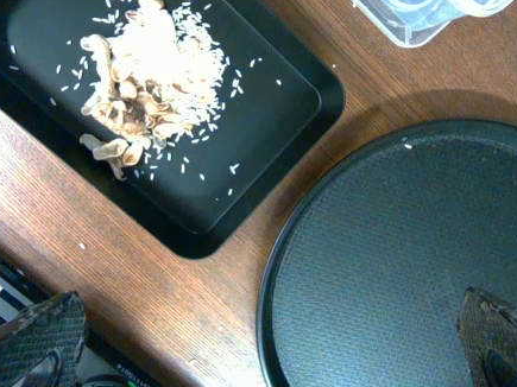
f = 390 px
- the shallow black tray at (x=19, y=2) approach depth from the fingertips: 26.2 centimeters
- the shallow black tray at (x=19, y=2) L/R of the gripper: Left
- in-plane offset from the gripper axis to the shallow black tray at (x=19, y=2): Left by 20.4 centimeters, then up by 6.1 centimeters
